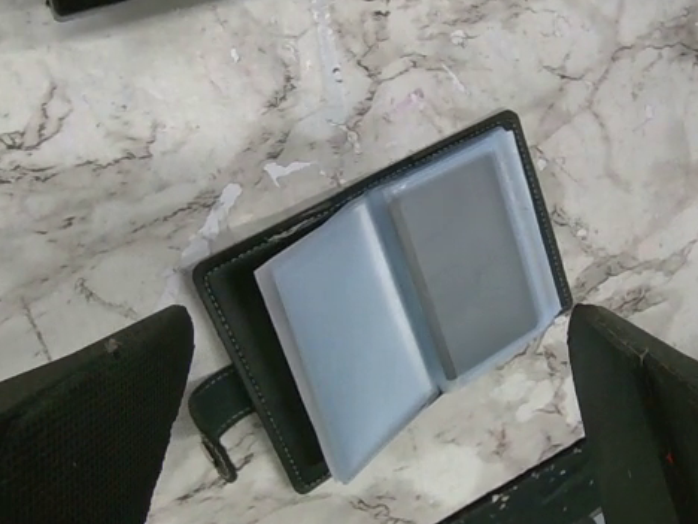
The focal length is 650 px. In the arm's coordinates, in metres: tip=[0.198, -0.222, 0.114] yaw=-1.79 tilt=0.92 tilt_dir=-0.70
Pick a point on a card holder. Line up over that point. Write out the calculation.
Card holder: pixel (249, 387)
Going straight down, the gripper lands at: (270, 277)
Error right in the picture ≈ 0.001 m
Error up in the picture ≈ -0.045 m
Picture right, in the arm's axes = (cos(yaw), sin(yaw)) = (cos(-1.79), sin(-1.79)) = (-0.217, -0.976)
Picture up, in the arm's axes = (-sin(yaw), cos(yaw)) = (0.976, -0.217)
Move = error right × picture right + error up × picture up = 0.001 × (-0.217, -0.976) + (-0.045) × (0.976, -0.217) = (-0.044, 0.009) m
Target = tip + move = (0.198, -0.222) + (-0.044, 0.009) = (0.154, -0.213) m
Length of the move = √((-0.044)² + 0.009²) = 0.045 m
Lined up before moving (within 0.02 m)? 0.045 ≥ 0.02, so no
